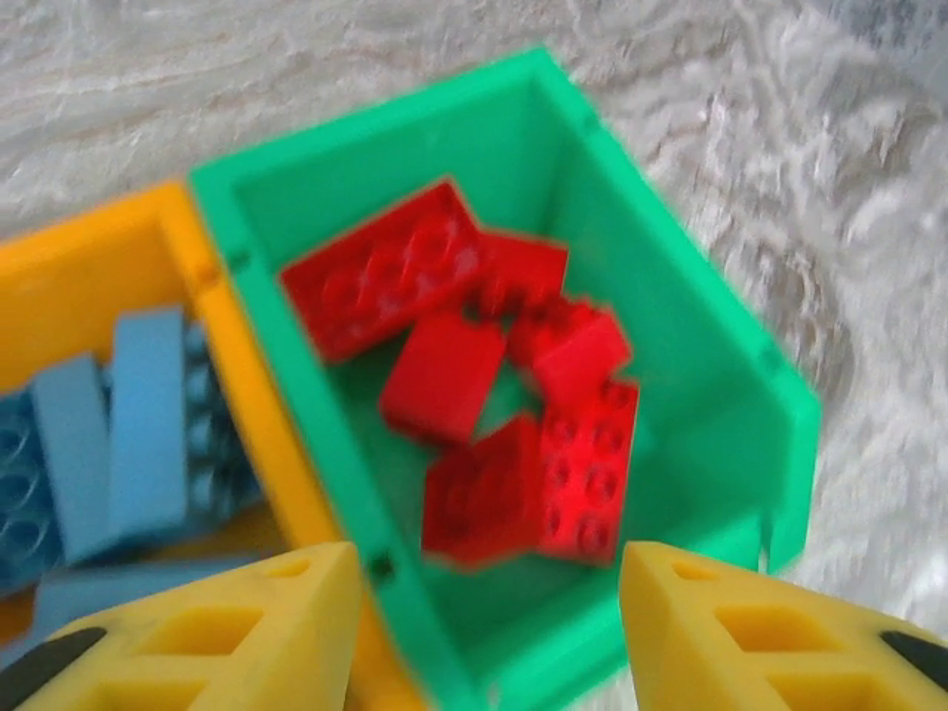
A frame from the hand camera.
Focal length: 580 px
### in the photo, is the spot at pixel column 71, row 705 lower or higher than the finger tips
In the photo, the spot at pixel column 71, row 705 appears lower than the finger tips.

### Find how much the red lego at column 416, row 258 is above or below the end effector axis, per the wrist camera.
Seen from the wrist camera, the red lego at column 416, row 258 sits off the gripper axis vertically, at 1.8 centimetres up.

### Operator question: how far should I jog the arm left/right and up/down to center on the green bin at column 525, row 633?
In the wrist camera view, aligning the jaws with the green bin at column 525, row 633 takes a move of 1.1 centimetres to the right and 7.1 centimetres down.

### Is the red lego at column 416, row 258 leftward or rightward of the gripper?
With respect to the fingers, the red lego at column 416, row 258 is located on the left.

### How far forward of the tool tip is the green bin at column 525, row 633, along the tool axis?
Depth-wise, along the approach, the green bin at column 525, row 633 lies in front of the fingers by 4.7 centimetres.

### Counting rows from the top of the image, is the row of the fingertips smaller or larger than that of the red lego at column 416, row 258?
The row number is larger for the fingertips.

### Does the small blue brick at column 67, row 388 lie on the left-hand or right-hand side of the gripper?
The lateral correction needed for the small blue brick at column 67, row 388 is to the left.

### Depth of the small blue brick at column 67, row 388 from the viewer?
The small blue brick at column 67, row 388 sits 18.5 centimetres from the camera.

